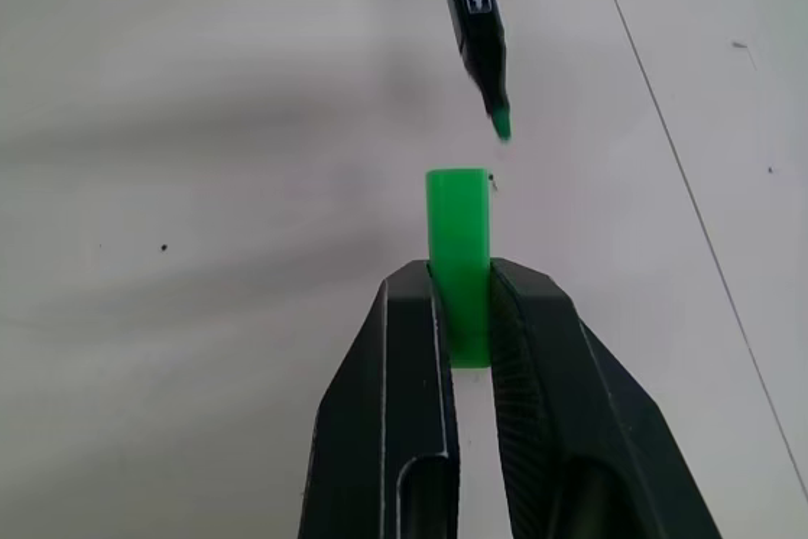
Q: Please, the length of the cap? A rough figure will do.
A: 3 centimetres, roughly.
